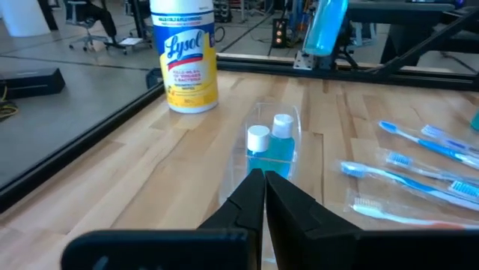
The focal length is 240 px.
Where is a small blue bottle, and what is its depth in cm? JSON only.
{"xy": [281, 141], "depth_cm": 24.4}
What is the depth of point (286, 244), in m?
0.07
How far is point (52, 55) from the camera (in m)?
3.84
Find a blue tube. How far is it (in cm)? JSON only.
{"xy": [325, 28], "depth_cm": 43.5}
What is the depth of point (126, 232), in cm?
3.6
